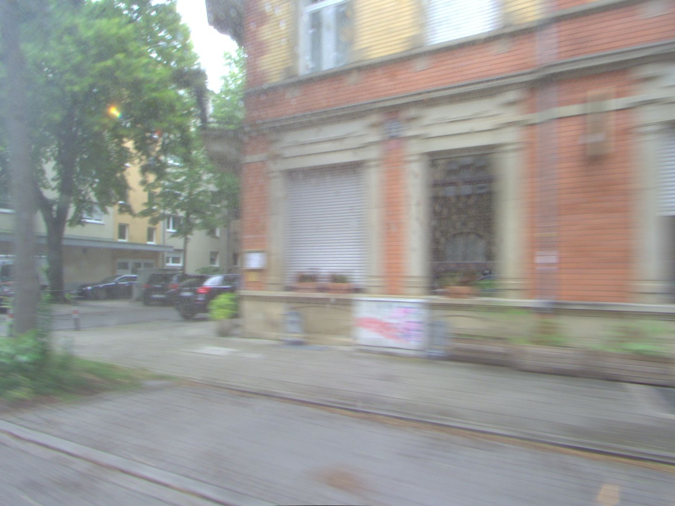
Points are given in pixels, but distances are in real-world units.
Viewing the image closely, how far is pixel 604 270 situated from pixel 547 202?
1.21m

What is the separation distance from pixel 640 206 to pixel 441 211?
1095 cm

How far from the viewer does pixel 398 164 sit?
24.5 ft

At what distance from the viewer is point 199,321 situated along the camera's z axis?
13109mm

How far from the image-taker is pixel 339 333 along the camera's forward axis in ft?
25.5

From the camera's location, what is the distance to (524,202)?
6621 mm

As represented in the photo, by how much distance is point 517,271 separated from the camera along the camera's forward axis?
21.6 feet

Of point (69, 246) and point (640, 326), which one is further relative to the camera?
point (69, 246)

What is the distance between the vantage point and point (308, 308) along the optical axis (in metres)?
8.08

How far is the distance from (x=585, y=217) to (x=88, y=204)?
79.4ft

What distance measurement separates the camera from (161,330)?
32.6ft

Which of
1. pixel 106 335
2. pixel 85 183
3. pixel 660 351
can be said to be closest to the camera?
pixel 660 351

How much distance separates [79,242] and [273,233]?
22.7 m

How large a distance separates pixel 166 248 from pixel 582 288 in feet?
101

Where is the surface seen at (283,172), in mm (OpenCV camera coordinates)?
(-1115, -1589, 8500)

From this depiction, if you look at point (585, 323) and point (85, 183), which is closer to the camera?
point (585, 323)

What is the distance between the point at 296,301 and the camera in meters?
8.16

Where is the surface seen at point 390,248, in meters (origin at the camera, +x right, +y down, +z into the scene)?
(0.94, -0.06, 7.47)

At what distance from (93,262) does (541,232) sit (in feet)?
95.6

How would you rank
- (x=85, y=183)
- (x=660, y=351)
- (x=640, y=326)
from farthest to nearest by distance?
(x=85, y=183), (x=640, y=326), (x=660, y=351)

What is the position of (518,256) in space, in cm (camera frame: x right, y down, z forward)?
(280, 5, 657)

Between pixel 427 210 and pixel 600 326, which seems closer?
pixel 600 326

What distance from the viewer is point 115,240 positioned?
27.7 metres
